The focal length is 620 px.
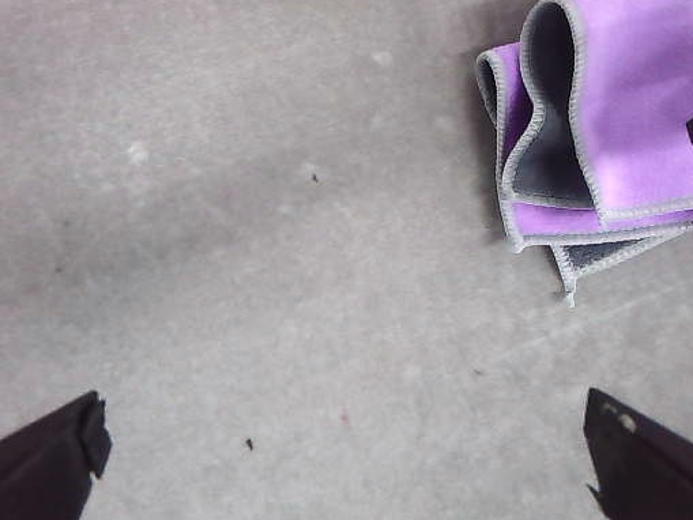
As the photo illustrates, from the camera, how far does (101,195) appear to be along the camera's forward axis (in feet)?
0.897

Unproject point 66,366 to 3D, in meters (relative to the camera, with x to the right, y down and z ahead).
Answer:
(-0.119, 0.045, 0.263)

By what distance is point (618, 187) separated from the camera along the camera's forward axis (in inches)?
10.99

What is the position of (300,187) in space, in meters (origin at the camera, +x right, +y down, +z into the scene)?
(-0.022, -0.035, 0.293)

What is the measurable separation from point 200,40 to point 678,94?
223 mm

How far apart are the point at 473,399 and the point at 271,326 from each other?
10.4 cm

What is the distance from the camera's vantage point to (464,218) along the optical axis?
309mm

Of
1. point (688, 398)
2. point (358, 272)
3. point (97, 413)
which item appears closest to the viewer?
point (97, 413)

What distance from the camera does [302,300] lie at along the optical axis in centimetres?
28.7

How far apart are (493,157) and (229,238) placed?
0.140 m

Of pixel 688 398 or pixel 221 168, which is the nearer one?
pixel 221 168

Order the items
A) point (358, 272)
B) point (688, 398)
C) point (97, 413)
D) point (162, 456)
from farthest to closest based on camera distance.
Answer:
point (688, 398) > point (358, 272) > point (162, 456) > point (97, 413)

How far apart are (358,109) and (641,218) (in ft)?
0.482

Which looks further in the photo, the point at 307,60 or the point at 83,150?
the point at 307,60

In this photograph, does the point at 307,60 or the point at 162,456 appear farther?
the point at 307,60

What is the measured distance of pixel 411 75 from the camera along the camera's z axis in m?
0.311

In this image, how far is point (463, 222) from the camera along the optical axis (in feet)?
1.012

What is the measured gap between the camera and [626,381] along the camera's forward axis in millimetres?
317

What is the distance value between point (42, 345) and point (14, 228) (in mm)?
51

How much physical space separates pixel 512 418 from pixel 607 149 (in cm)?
13.4

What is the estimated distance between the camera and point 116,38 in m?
0.283

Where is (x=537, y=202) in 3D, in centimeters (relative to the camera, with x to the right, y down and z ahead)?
(9.2, -2.8, 30.0)

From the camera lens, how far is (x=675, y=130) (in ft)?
0.930
